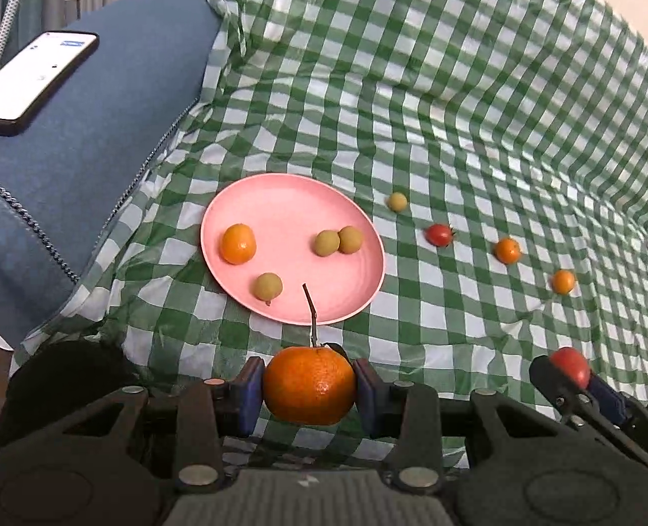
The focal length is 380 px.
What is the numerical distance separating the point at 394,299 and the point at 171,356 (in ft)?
0.822

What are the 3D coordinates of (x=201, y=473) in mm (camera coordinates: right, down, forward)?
(-22, 38, 58)

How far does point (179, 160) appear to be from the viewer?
1.434 ft

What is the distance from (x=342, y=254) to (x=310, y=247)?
3.8cm

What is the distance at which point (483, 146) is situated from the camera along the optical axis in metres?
0.703

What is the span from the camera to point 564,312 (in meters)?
0.505

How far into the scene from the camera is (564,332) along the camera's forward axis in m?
0.479

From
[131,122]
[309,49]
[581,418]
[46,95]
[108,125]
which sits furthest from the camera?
[309,49]

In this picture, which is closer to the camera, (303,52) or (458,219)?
(458,219)

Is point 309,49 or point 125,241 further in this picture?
point 309,49

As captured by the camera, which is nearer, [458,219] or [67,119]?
[67,119]

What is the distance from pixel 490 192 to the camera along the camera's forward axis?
2.030 feet

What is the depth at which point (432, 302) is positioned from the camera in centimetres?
43.7

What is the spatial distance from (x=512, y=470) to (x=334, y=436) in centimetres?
28.3

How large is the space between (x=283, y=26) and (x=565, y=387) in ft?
2.191

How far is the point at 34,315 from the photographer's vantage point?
23.5cm

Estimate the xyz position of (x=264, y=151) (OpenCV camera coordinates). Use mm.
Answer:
(-81, -154, 497)

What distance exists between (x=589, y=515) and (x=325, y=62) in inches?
28.47

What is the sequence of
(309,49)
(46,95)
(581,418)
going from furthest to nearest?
1. (309,49)
2. (46,95)
3. (581,418)

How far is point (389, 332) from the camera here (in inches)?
15.58

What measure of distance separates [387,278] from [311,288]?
100mm

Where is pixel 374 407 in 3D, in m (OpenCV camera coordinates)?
(0.015, 0.042, 0.102)

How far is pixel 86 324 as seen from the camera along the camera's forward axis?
27.3cm
